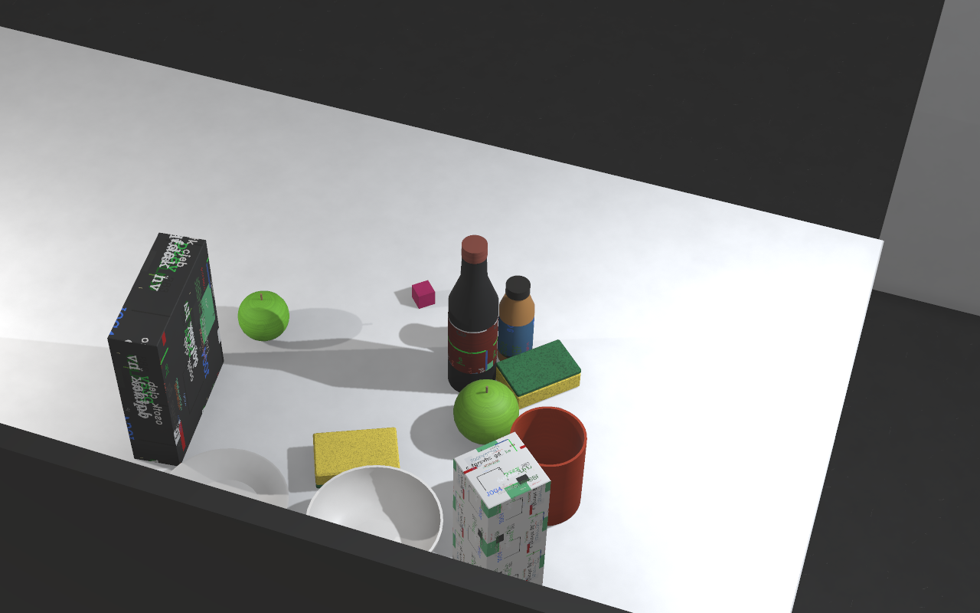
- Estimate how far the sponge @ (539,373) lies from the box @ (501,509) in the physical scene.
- 0.37 meters.
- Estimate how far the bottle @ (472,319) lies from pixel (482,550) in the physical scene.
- 0.32 meters.
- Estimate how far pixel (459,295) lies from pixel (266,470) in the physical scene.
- 0.30 meters.
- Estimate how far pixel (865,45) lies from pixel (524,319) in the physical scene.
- 2.35 meters.
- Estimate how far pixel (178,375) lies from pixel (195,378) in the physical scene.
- 0.07 meters.
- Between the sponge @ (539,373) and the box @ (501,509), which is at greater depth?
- The sponge.
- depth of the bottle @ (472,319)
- 1.89 meters.
